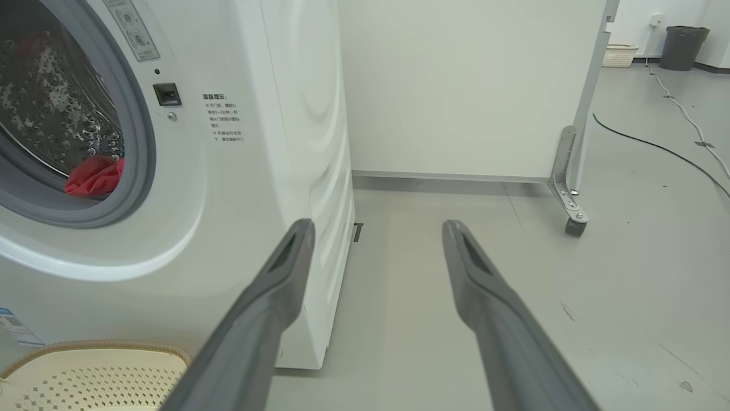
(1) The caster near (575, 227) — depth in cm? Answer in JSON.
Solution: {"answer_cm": 79.9}
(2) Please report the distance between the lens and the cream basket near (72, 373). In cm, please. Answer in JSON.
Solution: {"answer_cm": 45.6}
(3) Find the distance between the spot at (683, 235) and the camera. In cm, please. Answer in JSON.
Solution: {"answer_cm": 78.8}
